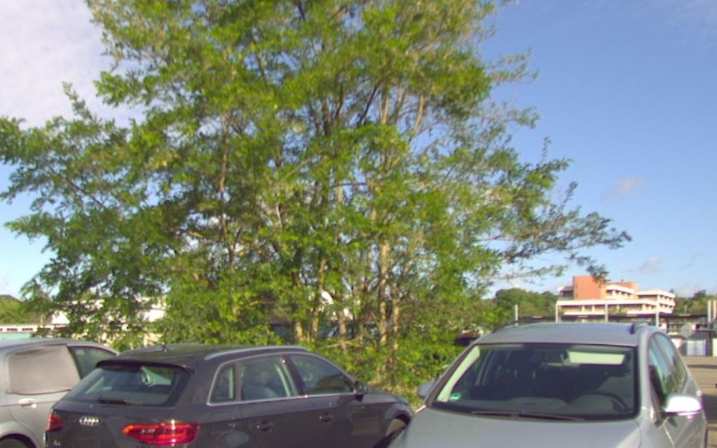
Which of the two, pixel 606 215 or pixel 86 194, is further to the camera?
pixel 606 215

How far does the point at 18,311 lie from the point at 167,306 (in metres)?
3.93

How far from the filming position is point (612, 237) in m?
15.1

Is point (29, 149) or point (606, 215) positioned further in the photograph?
point (606, 215)

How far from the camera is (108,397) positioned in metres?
5.44

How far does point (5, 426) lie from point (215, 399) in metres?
2.54

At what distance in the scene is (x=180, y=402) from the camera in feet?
17.7

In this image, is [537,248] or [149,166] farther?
[537,248]

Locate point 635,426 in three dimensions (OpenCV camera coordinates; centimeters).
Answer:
(157, 114, 464)

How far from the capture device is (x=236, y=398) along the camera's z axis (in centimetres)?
572

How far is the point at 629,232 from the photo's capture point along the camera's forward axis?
16.0m

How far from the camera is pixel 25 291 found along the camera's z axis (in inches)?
465

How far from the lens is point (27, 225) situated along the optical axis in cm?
999

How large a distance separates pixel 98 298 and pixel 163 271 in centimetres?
217

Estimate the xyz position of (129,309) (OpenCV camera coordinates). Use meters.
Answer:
(-3.29, 1.17, 10.71)

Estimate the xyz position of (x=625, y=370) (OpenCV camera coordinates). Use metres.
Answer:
(2.01, 1.10, 6.20)

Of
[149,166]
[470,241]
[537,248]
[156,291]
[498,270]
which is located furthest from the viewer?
[537,248]

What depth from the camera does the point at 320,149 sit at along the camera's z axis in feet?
40.0

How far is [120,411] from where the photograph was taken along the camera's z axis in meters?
5.14

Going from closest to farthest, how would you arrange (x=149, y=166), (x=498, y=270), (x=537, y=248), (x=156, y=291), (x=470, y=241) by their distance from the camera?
1. (x=156, y=291)
2. (x=149, y=166)
3. (x=470, y=241)
4. (x=498, y=270)
5. (x=537, y=248)

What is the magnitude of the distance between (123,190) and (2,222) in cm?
253

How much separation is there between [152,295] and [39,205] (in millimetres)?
2756

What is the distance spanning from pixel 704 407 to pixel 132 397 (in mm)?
3765
